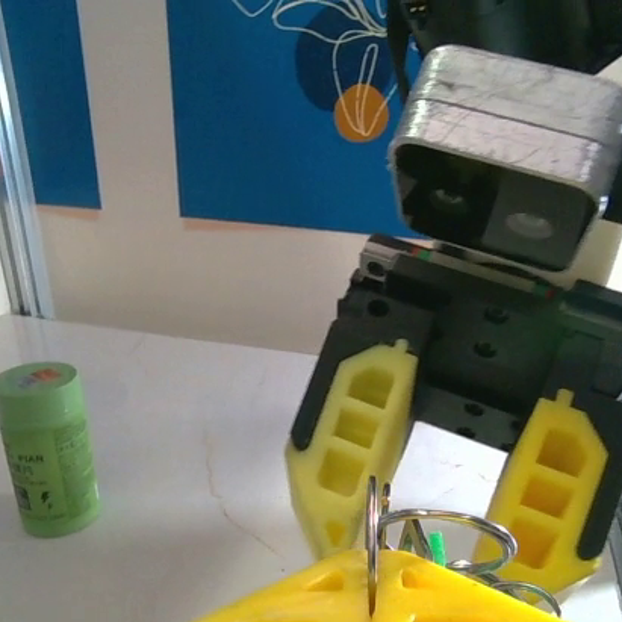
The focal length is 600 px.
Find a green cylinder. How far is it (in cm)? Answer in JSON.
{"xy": [38, 397], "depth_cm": 35.3}
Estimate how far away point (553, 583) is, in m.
0.135
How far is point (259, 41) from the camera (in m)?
0.653
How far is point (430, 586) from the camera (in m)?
0.080
